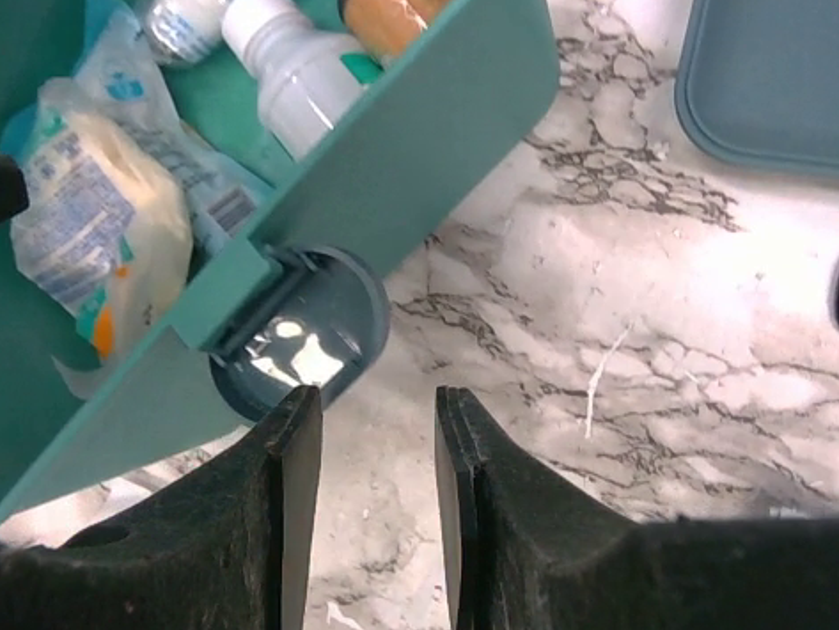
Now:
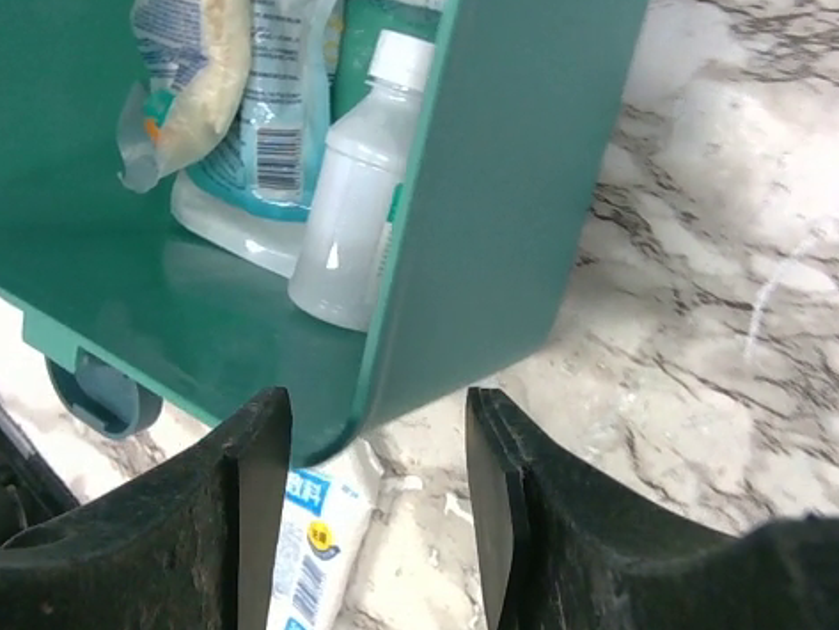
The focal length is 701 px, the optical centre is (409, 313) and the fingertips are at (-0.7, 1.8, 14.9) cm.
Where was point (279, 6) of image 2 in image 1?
[140, 127]
